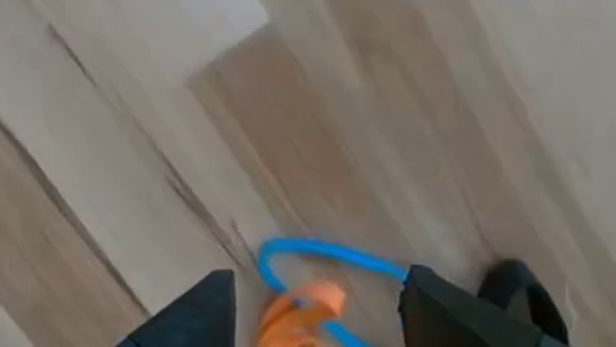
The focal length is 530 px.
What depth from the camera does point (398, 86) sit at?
16.2cm

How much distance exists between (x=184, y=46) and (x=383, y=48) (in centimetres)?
5.9

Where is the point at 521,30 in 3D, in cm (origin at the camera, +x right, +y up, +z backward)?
(6.1, 4.1, -15.9)

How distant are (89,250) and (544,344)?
145 mm

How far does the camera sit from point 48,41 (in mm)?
160

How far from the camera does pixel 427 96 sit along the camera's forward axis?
16.3 cm

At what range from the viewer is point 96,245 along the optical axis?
17.3 cm

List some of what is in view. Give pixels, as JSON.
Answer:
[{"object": "curled orange band", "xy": [296, 334]}]

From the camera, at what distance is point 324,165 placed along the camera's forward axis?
0.548 ft

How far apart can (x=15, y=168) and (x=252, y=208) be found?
78 millimetres

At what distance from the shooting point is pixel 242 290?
6.92 inches

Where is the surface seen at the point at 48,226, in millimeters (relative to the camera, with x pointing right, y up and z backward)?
(-87, -17, -172)

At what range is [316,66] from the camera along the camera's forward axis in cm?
16.1

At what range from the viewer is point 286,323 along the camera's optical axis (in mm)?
170

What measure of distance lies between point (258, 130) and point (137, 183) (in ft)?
0.14
